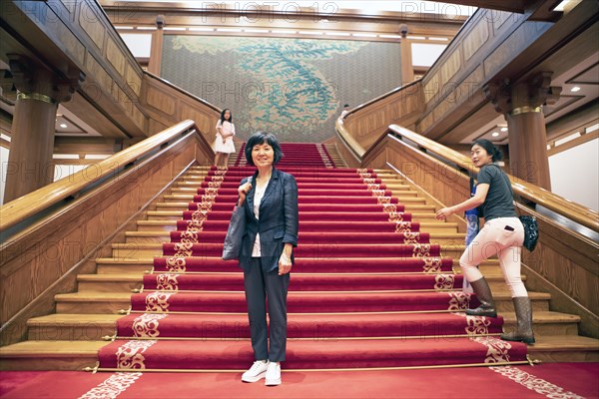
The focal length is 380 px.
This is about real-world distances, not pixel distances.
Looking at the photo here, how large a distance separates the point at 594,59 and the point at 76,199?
7.06m

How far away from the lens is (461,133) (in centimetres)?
894

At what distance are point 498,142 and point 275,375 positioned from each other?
388 inches

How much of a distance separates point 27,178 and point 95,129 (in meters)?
3.96

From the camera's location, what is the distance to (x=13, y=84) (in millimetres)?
5648

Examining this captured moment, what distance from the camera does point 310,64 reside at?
40.4ft

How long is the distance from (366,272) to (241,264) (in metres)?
1.48

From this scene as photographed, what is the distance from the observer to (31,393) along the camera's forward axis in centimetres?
186

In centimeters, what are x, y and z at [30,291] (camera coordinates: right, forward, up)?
(-180, 252, -62)

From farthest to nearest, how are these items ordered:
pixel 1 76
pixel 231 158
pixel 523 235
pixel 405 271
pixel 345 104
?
pixel 345 104, pixel 231 158, pixel 1 76, pixel 405 271, pixel 523 235

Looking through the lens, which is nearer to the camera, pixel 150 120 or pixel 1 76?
pixel 1 76

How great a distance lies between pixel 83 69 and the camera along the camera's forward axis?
20.9 ft

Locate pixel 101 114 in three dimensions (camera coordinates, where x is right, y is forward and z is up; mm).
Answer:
(-4255, 8070, 1833)

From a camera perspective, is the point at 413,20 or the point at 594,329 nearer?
the point at 594,329

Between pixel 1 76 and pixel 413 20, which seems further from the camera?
pixel 413 20

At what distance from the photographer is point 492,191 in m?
2.48

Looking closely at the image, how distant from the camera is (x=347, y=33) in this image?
12609 millimetres

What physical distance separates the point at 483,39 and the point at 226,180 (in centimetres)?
525

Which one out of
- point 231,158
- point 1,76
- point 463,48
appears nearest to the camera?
point 1,76

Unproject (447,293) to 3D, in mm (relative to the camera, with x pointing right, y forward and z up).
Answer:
(1163, 2949, -740)

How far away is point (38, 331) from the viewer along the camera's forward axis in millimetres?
2428

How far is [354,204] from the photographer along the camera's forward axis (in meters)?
4.64

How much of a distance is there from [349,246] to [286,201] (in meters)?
1.53
